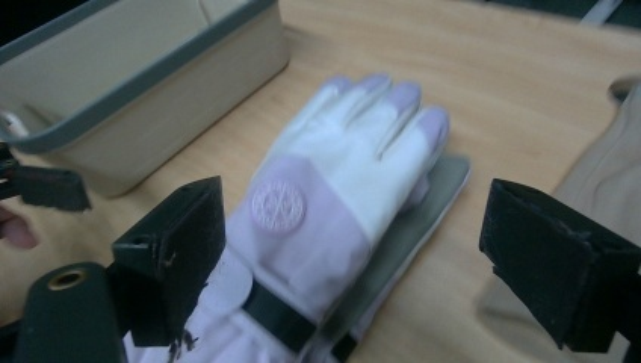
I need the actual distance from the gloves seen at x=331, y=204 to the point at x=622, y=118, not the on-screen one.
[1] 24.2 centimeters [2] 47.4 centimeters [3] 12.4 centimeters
1

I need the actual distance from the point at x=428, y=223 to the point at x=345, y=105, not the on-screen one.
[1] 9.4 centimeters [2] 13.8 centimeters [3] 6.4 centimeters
1

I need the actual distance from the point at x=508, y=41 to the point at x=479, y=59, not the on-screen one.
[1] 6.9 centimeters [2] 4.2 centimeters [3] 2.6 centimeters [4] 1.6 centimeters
2

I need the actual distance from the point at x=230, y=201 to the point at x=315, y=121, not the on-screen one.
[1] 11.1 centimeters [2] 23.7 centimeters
1

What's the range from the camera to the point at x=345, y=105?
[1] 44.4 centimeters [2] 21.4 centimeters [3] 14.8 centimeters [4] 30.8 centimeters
2

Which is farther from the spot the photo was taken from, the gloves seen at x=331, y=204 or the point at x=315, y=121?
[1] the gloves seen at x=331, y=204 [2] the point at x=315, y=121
2

